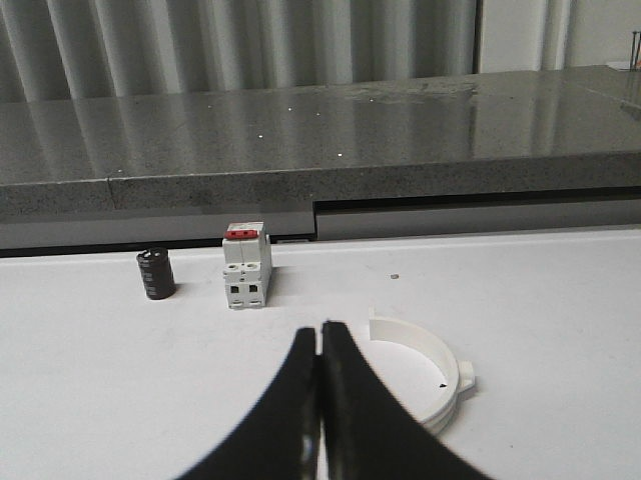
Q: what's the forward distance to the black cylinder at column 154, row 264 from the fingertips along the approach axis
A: Around 34.7 cm to go.
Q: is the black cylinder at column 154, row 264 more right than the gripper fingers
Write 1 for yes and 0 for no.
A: 0
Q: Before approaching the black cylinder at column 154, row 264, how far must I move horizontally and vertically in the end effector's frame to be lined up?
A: It's 16.7 cm left and 13.5 cm down.
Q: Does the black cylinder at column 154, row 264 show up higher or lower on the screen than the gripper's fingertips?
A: In the picture, the black cylinder at column 154, row 264 appears higher than the gripper's fingertips.
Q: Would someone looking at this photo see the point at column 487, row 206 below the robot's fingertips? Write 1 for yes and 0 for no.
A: 0.
